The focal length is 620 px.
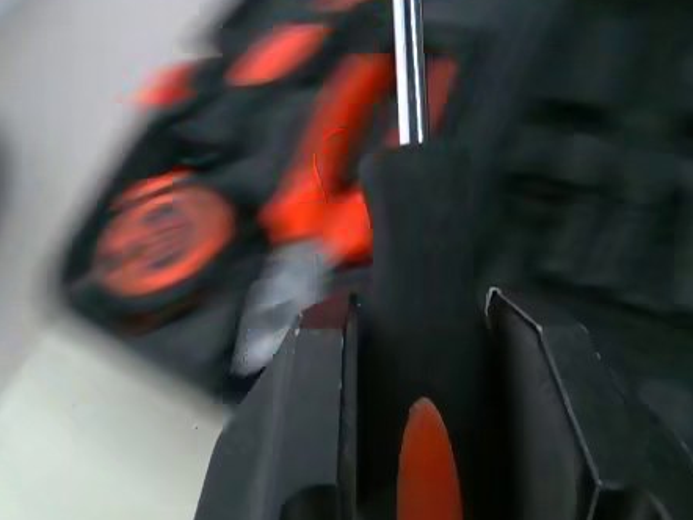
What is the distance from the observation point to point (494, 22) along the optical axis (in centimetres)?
24.0

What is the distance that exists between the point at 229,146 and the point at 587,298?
15.1cm

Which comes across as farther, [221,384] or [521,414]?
[221,384]

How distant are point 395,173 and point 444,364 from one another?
3.1 centimetres

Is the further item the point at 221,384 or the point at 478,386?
the point at 221,384

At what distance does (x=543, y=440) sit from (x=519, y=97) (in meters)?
0.181

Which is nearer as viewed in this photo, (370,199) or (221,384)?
(370,199)

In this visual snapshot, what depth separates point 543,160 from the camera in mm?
209

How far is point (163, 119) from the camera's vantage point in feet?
0.887

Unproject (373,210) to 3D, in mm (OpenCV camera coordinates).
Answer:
(4, -8, 96)

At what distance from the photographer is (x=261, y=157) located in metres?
0.248

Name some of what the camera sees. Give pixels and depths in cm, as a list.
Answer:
- slim black-and-orange screwdriver (408, 201): 9.2 cm

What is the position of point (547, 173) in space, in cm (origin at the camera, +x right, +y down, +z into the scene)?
(6.7, -2.9, 20.6)

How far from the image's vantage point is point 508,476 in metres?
0.078

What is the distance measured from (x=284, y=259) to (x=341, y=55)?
0.093 metres

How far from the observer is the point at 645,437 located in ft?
0.197

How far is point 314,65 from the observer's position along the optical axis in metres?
0.260

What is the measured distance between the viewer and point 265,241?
0.230 metres
